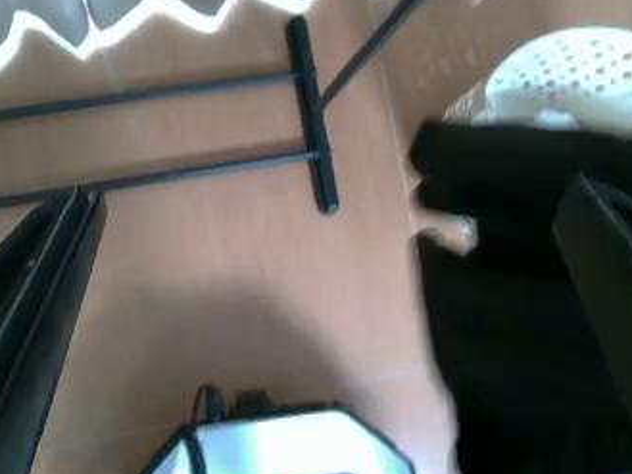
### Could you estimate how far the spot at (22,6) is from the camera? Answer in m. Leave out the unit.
1.105

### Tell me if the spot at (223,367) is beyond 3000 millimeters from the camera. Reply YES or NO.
NO.

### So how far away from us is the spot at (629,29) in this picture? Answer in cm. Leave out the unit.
149.4

